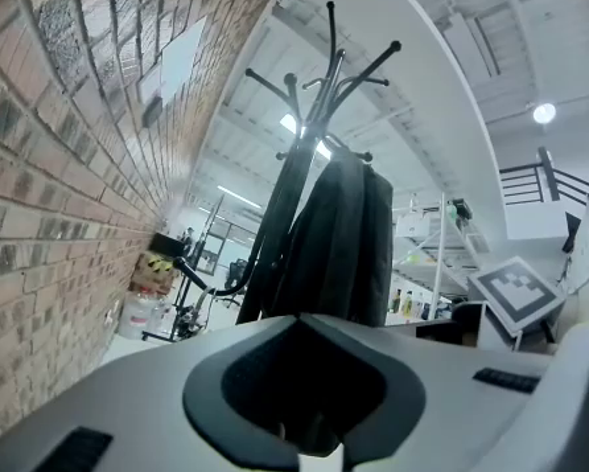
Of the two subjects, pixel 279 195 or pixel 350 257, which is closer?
pixel 350 257

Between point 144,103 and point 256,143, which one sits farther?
point 256,143

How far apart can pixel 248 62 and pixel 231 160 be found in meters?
2.184

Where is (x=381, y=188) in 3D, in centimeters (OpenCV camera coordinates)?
(11.1, -6.0, 23.8)

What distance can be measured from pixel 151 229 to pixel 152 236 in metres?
0.341

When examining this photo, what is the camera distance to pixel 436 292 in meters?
1.152

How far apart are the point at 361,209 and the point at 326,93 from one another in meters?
0.329

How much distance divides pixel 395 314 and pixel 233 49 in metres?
2.152

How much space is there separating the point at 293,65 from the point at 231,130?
1552 millimetres

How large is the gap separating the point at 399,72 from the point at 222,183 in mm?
3561

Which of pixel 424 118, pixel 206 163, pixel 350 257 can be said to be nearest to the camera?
pixel 350 257

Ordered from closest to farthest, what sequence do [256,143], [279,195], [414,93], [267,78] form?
[279,195], [414,93], [267,78], [256,143]

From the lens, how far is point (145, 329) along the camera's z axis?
1.651m

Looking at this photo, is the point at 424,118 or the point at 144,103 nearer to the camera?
the point at 144,103

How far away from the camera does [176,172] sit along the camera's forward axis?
1.636 meters

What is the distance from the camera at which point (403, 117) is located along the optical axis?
66.25 inches

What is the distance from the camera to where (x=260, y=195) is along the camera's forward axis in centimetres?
418.0

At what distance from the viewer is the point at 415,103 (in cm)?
127.3

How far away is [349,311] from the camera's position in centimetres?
20.2

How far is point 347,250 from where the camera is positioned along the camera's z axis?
8.31 inches

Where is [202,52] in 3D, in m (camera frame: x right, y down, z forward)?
(-0.355, -0.698, 0.547)

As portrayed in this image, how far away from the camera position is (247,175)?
387.6cm

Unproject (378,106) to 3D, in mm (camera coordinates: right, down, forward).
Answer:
(791, -1205, 1570)
